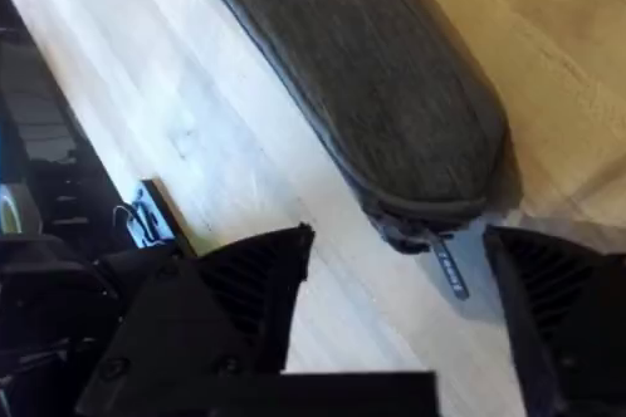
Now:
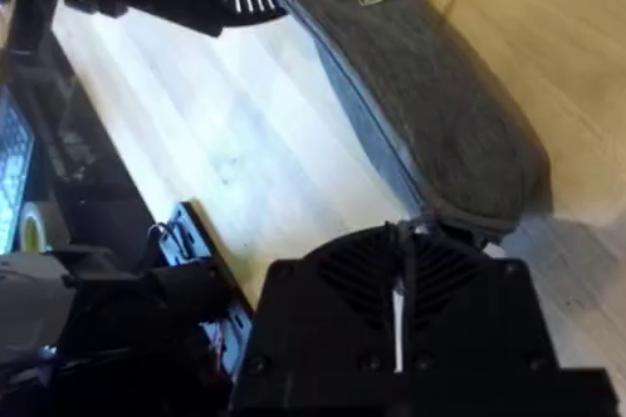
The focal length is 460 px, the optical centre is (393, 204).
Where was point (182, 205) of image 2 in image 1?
[143, 183]
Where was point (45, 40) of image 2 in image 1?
[9, 12]
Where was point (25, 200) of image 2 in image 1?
[0, 183]
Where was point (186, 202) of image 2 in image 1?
[147, 180]
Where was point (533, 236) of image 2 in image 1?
[508, 213]
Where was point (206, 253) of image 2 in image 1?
[170, 234]
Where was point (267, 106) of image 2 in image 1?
[215, 69]
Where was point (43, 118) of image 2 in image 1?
[7, 96]
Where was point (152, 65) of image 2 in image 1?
[104, 31]
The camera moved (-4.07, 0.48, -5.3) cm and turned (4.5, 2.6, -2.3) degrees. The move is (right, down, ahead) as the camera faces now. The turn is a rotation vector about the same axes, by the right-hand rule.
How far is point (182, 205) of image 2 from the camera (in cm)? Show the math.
Same point in image 1: (143, 183)
Lens distortion: small
With the camera's turn undone = (143, 183) rotated by (-4.5, -2.6, 2.3) degrees = (116, 208)
Shift in x = 116 - 182 = -66 px
Pixels from centre = 116 - 393 = -277 px
Depth = (focal length * move right - pixels from centre * move ahead) / shift = (460 * (-4.07) - (-277) * (-5.3)) / (-66) = (-1872.2 - 1468.1) / (-66) = -3340.3 / (-66) = 50.6 cm
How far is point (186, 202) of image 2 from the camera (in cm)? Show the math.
Same point in image 1: (147, 180)
Lens distortion: small
With the camera's turn undone = (147, 180) rotated by (-4.5, -2.6, 2.3) degrees = (120, 205)
Shift in x = 120 - 186 = -66 px
Pixels from centre = 120 - 393 = -273 px
Depth = (focal length * move right - pixels from centre * move ahead) / shift = (460 * (-4.07) - (-273) * (-5.3)) / (-66) = (-1872.2 - 1446.9) / (-66) = -3319.1 / (-66) = 50.3 cm
